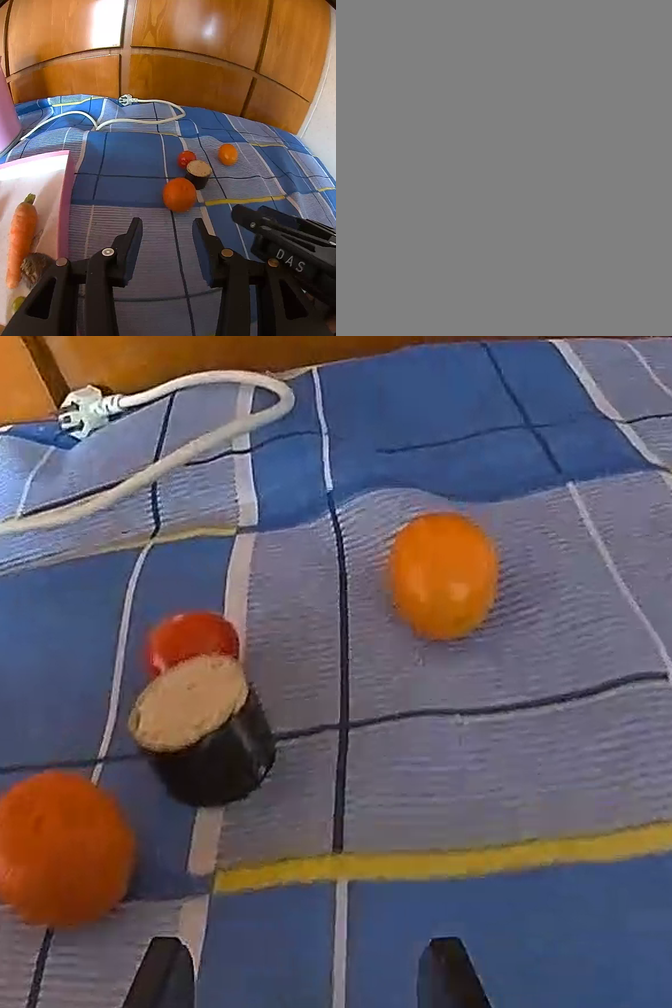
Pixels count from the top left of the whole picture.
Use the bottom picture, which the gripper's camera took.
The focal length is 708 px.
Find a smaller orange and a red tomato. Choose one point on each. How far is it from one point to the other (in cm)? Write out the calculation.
Smaller orange: pixel (440, 573), depth: about 19.0 cm
Red tomato: pixel (191, 642), depth: about 20.1 cm
Difference across the image: about 7.3 cm
Depth difference = 20.1 - 19.0 = 1.1 cm
Straight-line distance = sqrt(difference across the image^2 + depth difference^2) = sqrt(7.3^2 + 1.1^2) = 7.4 cm
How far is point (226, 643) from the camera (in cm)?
20.4
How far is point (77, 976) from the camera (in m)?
0.164
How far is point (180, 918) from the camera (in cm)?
16.9
